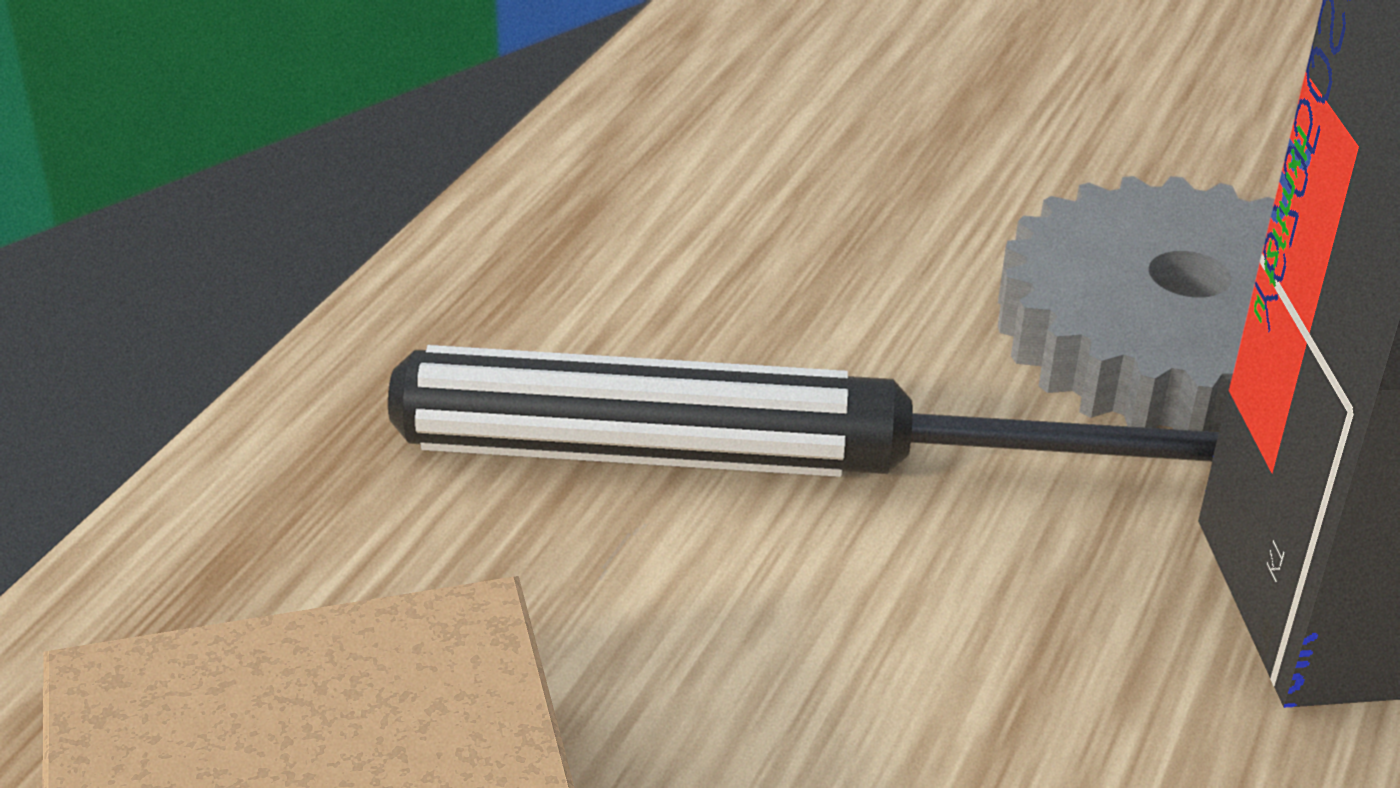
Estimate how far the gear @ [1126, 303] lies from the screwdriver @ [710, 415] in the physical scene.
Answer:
About 7.4 cm
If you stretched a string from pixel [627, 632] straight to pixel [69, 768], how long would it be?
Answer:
About 8.0 cm
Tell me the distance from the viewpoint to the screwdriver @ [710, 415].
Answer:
About 29.1 cm
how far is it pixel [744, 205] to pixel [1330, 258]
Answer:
About 13.8 cm
